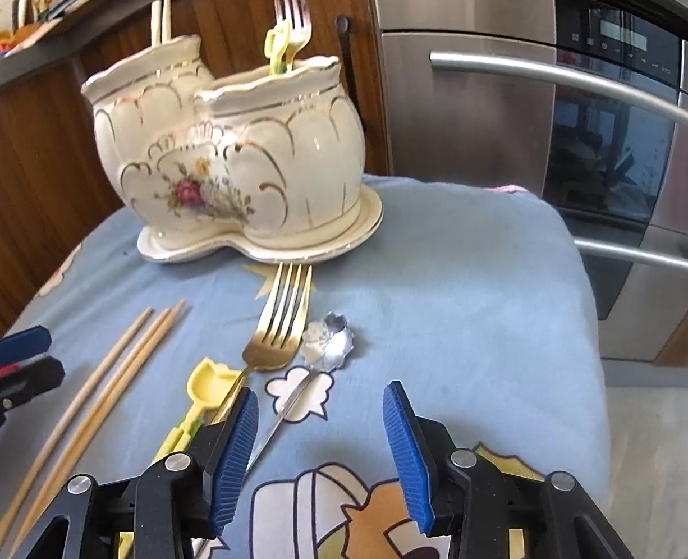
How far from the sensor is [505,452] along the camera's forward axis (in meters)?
0.11

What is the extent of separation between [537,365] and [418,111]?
1.077ft

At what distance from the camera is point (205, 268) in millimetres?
225

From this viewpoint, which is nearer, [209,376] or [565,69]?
[209,376]

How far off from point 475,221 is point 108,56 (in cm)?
55.9

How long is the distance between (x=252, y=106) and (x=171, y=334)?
0.13 metres

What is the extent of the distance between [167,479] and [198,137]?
163 millimetres

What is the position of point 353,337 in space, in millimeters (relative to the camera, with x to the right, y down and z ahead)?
(5, 28, 167)

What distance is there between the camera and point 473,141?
0.38 m

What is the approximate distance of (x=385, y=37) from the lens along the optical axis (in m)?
0.32

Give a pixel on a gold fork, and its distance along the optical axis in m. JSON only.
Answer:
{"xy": [280, 321], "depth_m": 0.181}

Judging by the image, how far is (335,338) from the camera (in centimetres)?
16.4

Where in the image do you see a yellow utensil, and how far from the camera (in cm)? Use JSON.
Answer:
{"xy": [278, 43], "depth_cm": 17.9}

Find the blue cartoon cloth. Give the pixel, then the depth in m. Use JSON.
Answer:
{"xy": [463, 287], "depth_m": 0.185}

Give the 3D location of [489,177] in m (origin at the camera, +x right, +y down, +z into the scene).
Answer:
(0.185, -0.132, 0.400)

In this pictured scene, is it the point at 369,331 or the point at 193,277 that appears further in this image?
the point at 193,277

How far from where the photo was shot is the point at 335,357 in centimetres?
16.0

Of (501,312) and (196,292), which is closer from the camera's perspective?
(501,312)

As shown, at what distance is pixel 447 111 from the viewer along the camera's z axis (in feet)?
1.18

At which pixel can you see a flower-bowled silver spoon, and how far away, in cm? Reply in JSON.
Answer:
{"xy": [331, 340], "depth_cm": 16.5}

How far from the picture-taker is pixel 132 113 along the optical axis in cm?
15.0

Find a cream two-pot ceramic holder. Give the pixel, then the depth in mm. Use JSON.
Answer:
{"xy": [233, 164], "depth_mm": 156}

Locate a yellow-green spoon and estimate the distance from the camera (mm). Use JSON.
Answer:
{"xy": [210, 383], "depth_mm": 152}
